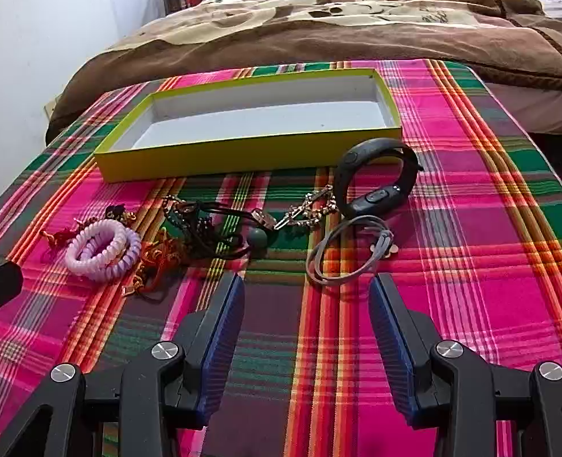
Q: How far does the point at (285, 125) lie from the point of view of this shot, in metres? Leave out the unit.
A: 0.348
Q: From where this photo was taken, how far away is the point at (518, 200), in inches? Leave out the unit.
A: 8.7
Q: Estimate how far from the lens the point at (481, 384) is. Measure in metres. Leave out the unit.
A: 0.064
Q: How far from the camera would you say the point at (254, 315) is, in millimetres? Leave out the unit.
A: 192
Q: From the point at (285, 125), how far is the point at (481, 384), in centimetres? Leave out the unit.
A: 31.9
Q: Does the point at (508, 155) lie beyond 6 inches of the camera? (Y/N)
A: Y
